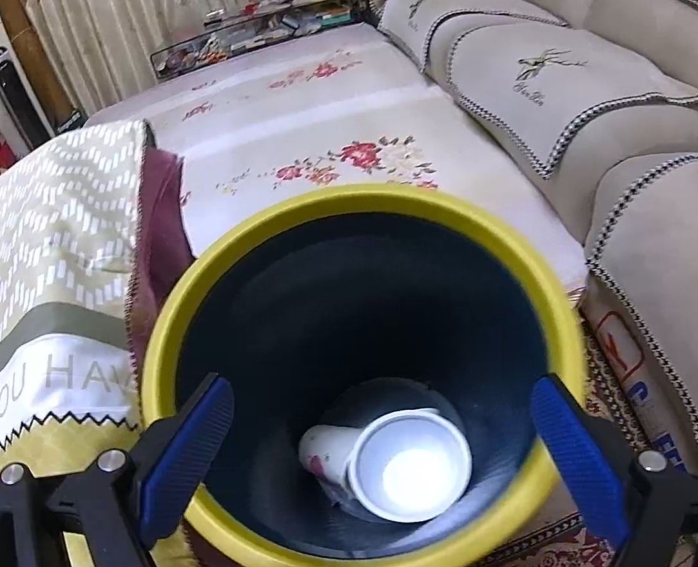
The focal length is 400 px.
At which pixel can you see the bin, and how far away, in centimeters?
(360, 558), 13.9 centimeters

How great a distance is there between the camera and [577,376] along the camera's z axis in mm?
157

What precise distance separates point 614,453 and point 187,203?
118.0cm

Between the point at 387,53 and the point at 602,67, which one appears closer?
the point at 602,67

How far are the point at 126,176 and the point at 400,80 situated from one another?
4.265 ft

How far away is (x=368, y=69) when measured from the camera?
1.45 metres

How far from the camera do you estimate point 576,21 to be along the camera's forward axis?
103.4cm

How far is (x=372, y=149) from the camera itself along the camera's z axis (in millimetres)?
1084

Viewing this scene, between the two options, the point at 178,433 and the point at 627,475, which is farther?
the point at 178,433

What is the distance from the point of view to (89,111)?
2.12 m

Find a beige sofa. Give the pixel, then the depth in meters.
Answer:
(676, 121), 0.573 meters

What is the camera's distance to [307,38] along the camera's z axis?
6.047 ft

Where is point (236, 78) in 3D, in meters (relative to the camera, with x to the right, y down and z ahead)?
(-0.551, -0.963, 1.655)

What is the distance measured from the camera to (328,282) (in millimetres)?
284

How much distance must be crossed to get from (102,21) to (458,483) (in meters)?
2.86

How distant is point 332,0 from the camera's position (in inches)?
73.02

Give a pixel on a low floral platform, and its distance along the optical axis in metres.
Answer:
(308, 121), 1.250 metres

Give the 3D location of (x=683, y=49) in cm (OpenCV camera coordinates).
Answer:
(91.3, -65.0, 65.0)

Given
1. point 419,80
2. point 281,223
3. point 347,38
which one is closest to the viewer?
point 281,223

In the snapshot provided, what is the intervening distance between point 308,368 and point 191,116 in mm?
1524
